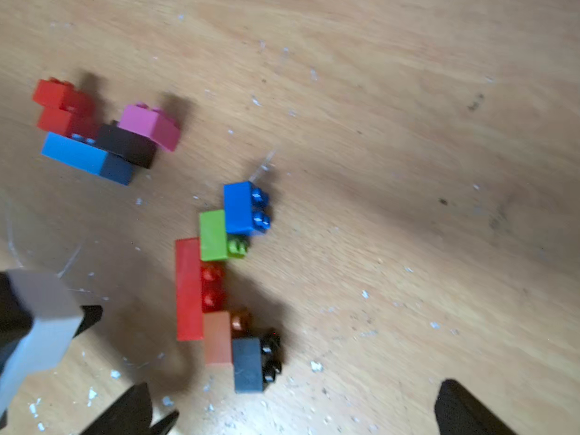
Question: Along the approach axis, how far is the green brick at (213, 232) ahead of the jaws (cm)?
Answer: 12.9 centimeters along the approach axis.

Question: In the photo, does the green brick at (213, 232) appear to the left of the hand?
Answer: Yes

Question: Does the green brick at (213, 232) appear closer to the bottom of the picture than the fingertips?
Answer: No.

